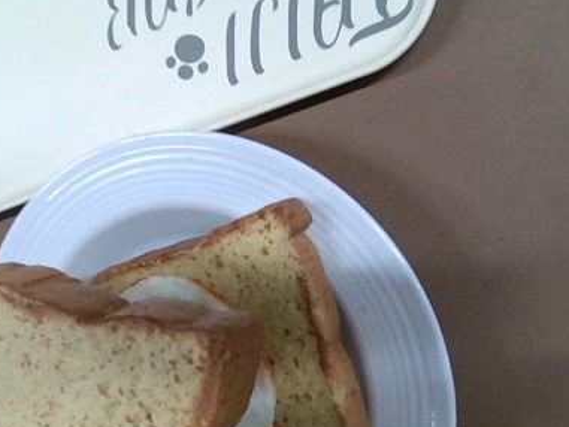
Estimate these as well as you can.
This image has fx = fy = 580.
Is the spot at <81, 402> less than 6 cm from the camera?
no

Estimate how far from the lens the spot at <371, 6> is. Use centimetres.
Looks like 23.4 cm.

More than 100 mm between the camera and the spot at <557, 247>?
yes

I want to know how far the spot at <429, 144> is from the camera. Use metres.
Around 0.234 m.

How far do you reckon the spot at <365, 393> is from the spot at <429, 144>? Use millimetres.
Best guess: 99 mm.

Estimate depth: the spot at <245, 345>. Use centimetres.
Roughly 14.2 cm from the viewpoint.

